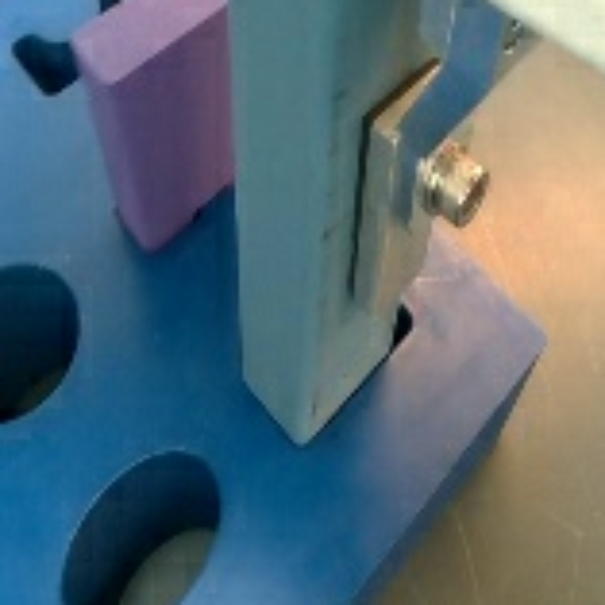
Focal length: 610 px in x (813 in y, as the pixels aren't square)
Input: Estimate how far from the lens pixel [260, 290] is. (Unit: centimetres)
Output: 15.3
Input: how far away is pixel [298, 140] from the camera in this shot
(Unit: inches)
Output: 4.7
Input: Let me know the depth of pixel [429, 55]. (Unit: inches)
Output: 5.0
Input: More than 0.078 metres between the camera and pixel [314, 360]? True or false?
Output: True
